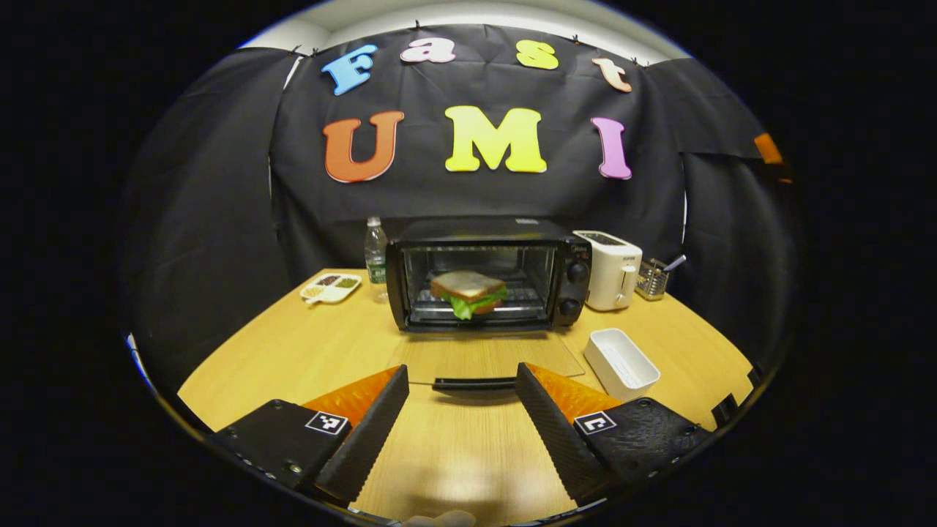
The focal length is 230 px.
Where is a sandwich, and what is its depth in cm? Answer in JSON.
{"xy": [473, 291], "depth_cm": 38.3}
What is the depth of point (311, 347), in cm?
33.9
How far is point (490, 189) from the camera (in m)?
0.697
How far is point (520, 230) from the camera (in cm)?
38.6
